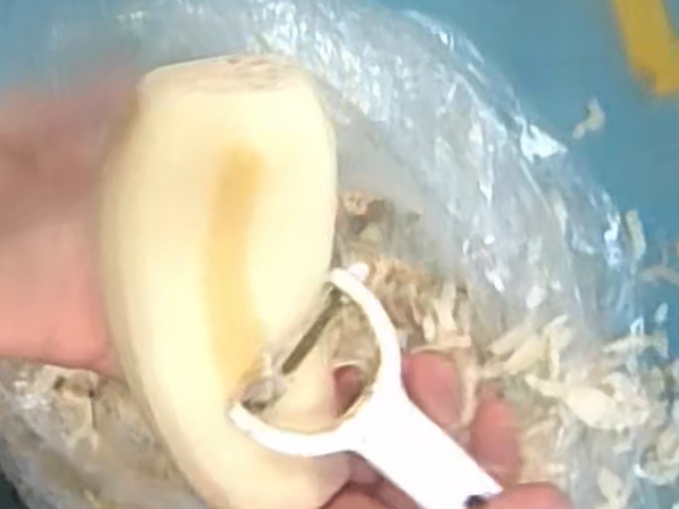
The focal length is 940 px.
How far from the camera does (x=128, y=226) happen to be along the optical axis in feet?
0.950

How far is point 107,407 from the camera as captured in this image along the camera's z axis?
0.731 m

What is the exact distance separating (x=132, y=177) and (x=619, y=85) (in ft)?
2.320

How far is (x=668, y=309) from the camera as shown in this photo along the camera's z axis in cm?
86.8

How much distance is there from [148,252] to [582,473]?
21.28 inches

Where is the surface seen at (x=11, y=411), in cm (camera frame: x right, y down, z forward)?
(-24.6, 12.0, 68.6)

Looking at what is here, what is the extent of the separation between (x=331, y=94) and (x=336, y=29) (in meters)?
0.050

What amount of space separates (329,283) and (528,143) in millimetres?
537

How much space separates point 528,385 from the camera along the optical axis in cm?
73.4

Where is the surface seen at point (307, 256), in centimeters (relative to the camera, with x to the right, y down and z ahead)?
(-1.1, 0.1, 30.7)

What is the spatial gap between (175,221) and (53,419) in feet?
1.495

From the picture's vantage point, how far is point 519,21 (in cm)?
91.2

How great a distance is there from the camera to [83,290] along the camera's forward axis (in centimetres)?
33.7

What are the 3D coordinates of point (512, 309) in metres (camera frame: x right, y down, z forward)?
(0.118, 0.038, 0.719)

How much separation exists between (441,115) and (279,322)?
42.5cm

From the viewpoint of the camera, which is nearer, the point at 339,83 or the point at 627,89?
the point at 339,83

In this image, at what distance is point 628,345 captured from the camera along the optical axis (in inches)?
30.55

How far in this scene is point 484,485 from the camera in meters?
0.352

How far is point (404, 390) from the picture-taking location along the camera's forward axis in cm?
33.2
